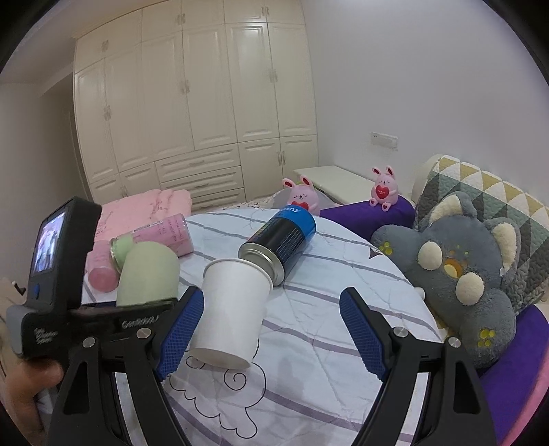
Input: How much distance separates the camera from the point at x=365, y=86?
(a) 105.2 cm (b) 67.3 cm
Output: a
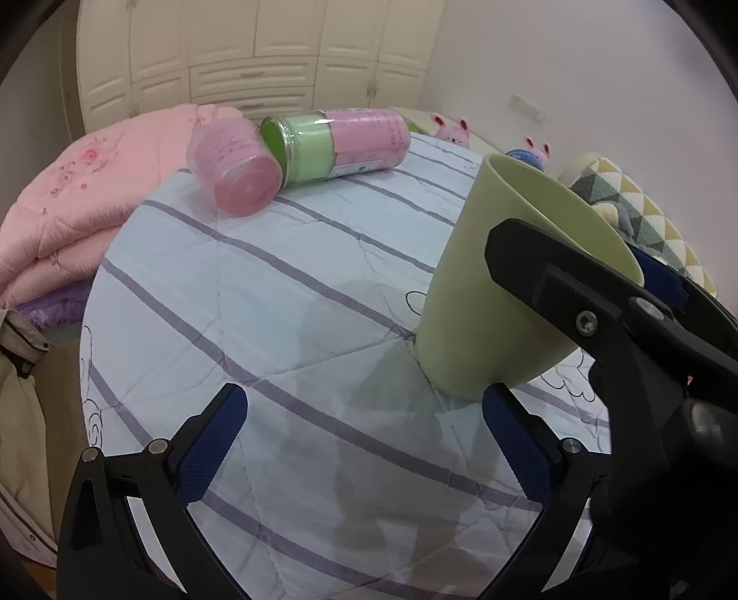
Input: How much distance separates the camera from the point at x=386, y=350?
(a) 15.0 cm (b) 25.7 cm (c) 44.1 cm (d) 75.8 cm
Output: a
